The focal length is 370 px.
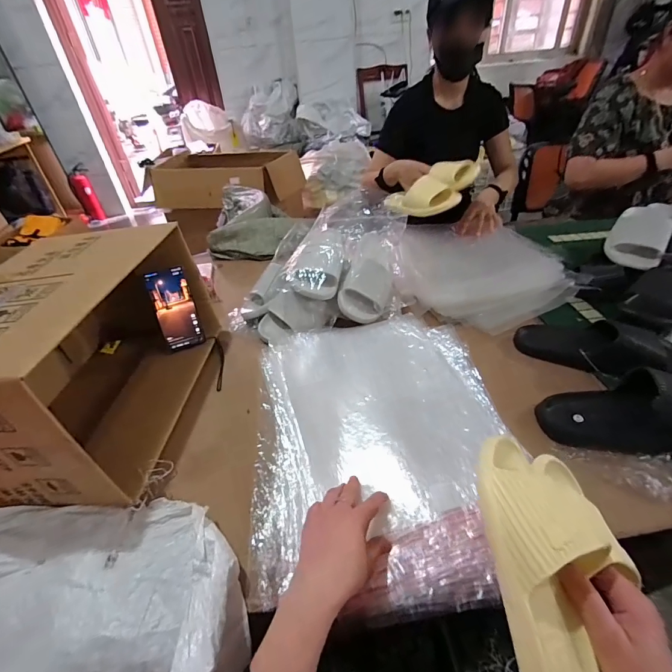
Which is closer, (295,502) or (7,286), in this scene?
(295,502)

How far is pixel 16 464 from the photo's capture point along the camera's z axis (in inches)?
17.87

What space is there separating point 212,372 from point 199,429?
134 mm

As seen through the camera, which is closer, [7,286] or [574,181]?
[7,286]

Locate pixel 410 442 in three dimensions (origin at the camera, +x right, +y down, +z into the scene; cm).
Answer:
(11.2, 15.8, 54.5)

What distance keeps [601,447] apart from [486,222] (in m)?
0.711

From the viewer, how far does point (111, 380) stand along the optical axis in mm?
676

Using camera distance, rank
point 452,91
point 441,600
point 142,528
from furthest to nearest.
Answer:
1. point 452,91
2. point 142,528
3. point 441,600

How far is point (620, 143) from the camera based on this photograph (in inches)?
48.42

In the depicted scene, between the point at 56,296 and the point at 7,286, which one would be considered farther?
the point at 7,286

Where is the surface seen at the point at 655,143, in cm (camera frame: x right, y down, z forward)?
(106.1, -64.1, 121.3)

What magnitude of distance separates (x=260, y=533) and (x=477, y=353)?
0.502 metres

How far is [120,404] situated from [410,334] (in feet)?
1.761

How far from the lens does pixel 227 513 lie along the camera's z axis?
491 mm

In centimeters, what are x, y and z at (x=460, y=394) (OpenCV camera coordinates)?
(20.4, 9.5, 60.0)

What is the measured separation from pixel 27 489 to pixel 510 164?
1.505 metres

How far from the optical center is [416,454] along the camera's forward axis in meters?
0.527

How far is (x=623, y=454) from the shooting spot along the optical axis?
0.540 m

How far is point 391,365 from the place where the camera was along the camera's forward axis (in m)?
0.665

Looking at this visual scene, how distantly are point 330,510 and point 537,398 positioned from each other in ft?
1.321

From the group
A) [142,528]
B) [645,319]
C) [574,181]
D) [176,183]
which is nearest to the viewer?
[142,528]

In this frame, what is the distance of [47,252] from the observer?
0.626 meters

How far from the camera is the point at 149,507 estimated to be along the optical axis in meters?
0.501
